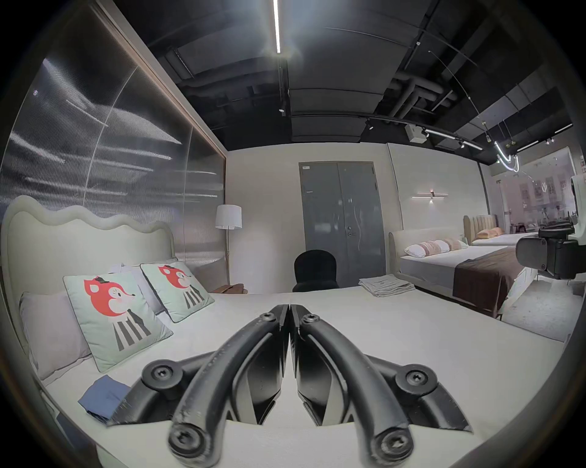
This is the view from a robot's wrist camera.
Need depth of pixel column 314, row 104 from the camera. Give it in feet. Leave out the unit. 6.4
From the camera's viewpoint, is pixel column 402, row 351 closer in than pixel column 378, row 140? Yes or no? yes
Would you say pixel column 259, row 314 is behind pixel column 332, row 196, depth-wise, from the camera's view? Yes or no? no
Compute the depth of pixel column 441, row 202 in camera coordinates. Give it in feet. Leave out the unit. 9.3
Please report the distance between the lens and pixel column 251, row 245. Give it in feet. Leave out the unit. 9.2
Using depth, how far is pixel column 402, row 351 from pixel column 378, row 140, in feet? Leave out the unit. 12.1
